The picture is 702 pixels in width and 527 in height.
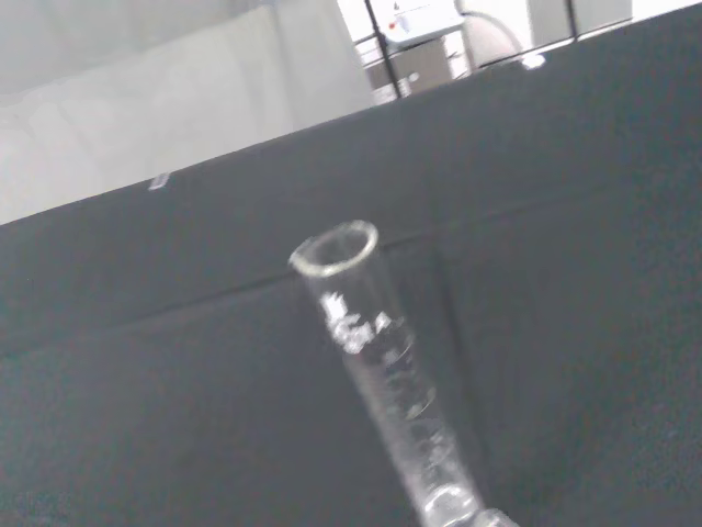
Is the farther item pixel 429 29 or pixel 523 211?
pixel 429 29

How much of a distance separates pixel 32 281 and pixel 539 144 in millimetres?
570

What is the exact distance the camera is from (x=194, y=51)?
1767mm

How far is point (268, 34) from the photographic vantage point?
176.7 cm

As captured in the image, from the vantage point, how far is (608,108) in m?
0.656

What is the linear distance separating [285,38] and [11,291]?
47.77 inches

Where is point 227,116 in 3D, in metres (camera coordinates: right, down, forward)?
(-0.353, -0.413, 1.876)

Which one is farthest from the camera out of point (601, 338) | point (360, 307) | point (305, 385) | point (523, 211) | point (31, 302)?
point (31, 302)

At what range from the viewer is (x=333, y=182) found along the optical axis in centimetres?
71.8

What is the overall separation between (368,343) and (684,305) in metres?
0.278

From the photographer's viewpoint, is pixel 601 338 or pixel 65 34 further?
pixel 65 34

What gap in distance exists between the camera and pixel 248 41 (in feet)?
5.806

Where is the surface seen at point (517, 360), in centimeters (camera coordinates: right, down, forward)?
(10.3, 6.1, 42.7)

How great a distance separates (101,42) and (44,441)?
1460 mm

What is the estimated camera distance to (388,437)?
0.261 meters

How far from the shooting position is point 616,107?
65.2 cm

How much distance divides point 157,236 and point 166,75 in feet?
3.855

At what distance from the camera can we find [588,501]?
0.335 m

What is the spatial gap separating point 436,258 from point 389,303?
12.82 inches

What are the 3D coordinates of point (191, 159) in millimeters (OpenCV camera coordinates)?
(-466, -301, 1926)

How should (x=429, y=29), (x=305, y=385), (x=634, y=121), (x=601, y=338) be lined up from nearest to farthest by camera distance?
(x=601, y=338) → (x=305, y=385) → (x=634, y=121) → (x=429, y=29)

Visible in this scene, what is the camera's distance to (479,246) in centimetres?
53.9

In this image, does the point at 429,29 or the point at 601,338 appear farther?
the point at 429,29
